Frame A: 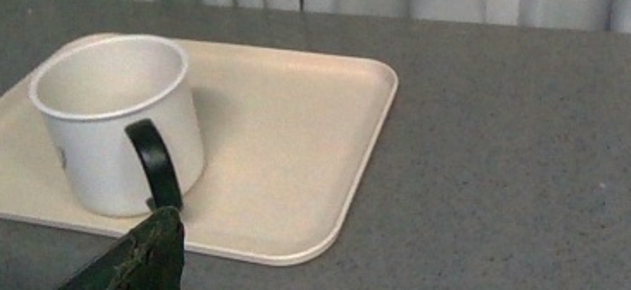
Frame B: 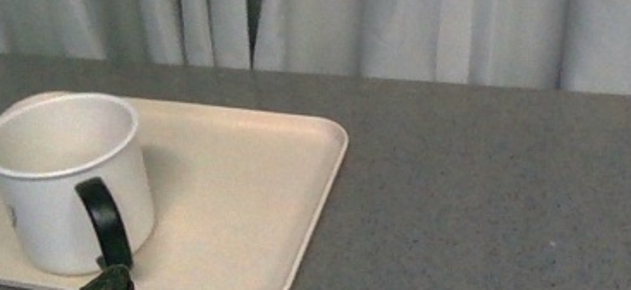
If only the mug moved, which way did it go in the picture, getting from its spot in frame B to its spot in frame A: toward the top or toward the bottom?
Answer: Toward the top.
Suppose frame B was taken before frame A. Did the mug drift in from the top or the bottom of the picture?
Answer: The bottom.
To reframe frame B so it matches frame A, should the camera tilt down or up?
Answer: Down.
